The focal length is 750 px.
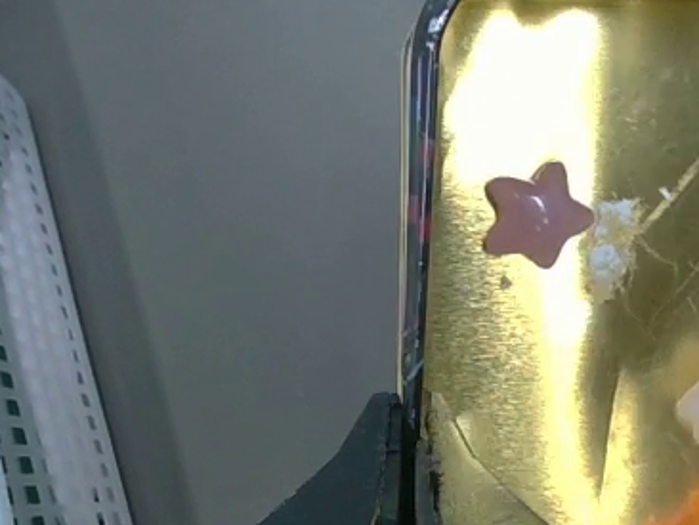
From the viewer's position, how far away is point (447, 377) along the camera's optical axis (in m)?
0.153

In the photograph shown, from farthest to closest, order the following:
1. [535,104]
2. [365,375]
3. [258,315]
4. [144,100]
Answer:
1. [144,100]
2. [258,315]
3. [365,375]
4. [535,104]

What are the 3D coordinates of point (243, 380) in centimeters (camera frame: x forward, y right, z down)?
(32.0, -4.5, 5.1)

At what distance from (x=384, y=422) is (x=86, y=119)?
309 mm

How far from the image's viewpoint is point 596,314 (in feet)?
0.506

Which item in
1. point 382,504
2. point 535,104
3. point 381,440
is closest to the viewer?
point 382,504

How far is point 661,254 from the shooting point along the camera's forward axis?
0.501ft

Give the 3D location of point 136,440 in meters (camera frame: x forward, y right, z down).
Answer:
(0.335, -0.095, 0.079)

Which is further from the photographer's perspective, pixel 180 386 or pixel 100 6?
pixel 100 6

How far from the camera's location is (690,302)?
15.4 centimetres

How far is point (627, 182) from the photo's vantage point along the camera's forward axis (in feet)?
0.497

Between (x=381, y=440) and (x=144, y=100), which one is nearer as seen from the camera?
(x=381, y=440)

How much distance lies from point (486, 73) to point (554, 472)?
0.278 feet

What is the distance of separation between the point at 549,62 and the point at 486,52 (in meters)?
0.013

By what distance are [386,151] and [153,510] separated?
0.605ft

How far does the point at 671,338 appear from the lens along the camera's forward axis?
0.154m

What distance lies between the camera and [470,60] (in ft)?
0.499

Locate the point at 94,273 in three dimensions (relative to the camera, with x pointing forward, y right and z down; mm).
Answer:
(363, -120, 6)

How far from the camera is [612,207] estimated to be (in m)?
0.152

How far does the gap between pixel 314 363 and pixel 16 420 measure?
0.366 ft

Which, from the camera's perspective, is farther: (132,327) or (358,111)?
(132,327)

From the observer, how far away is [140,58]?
1.243 ft

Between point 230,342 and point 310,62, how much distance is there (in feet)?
0.423
